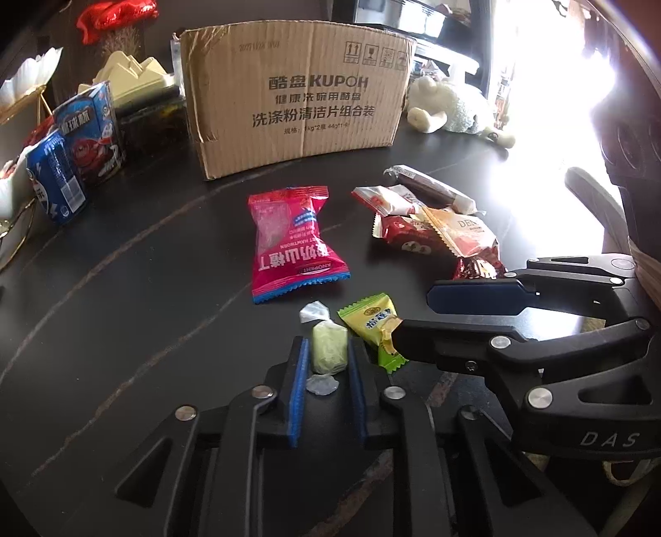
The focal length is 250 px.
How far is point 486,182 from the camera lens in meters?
0.274

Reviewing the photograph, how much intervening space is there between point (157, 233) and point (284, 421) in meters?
0.184

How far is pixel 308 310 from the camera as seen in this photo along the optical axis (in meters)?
0.142

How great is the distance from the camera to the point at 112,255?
155mm

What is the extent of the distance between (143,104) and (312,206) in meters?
0.322

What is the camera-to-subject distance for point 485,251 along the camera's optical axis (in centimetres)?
15.9

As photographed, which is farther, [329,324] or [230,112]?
[230,112]

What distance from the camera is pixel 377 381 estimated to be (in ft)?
0.287

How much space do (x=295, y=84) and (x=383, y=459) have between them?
0.275 metres

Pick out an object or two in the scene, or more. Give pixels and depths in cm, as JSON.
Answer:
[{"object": "tabletop", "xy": [124, 331], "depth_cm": 12.1}, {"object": "pale green candy", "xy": [329, 352], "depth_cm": 12.1}]

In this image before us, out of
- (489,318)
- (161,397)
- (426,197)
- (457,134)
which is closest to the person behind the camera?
(161,397)

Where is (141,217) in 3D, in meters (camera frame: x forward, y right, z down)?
(0.183, -0.172, -0.058)

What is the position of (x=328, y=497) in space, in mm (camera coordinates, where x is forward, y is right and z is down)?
(85, 1, 99)

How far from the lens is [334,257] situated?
0.495ft

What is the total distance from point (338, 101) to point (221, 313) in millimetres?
221

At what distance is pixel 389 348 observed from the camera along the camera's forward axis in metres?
0.121

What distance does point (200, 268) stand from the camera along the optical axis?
15.5 cm

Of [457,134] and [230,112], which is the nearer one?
[230,112]
